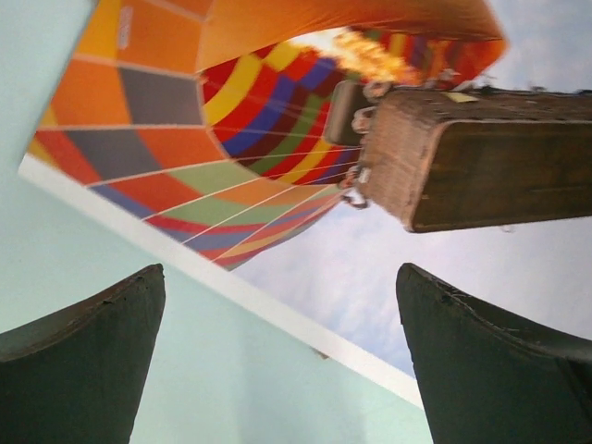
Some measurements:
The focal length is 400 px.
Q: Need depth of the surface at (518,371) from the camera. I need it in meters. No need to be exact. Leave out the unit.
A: 0.07
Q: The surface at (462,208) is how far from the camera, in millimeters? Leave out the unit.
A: 270
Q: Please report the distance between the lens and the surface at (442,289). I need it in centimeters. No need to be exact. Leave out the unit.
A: 11
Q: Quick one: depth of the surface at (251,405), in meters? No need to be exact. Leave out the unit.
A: 0.29
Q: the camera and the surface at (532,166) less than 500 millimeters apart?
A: yes
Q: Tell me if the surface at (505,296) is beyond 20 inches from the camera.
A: no
